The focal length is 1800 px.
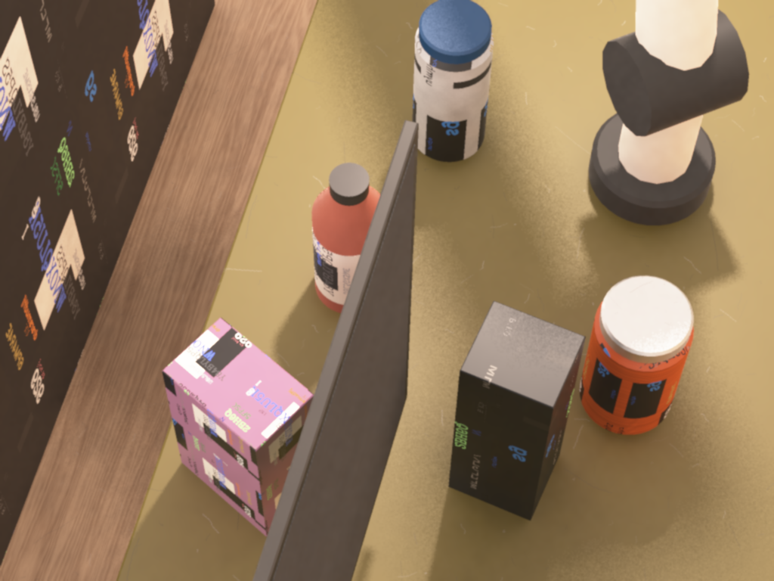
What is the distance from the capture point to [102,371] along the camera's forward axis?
2381 mm

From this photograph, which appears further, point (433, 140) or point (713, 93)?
point (433, 140)

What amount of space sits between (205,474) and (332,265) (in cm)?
18.8

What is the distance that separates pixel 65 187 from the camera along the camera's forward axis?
2163 mm

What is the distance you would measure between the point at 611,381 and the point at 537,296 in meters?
0.152

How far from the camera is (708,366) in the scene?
1.431 m

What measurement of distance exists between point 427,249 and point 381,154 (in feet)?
0.332

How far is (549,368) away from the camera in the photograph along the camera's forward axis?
3.969 ft

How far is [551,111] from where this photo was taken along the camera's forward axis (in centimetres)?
155.3

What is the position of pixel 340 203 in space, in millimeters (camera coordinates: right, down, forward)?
(-35, -65, 1336)

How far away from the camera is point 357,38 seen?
5.219ft

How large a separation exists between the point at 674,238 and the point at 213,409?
1.496 ft

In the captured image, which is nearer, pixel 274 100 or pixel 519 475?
pixel 519 475

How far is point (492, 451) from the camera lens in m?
1.290

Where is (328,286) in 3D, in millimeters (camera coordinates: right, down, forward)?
(-46, -3, 1424)

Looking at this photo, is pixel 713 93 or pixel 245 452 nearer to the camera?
pixel 245 452

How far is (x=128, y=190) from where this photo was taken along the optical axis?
2441 mm
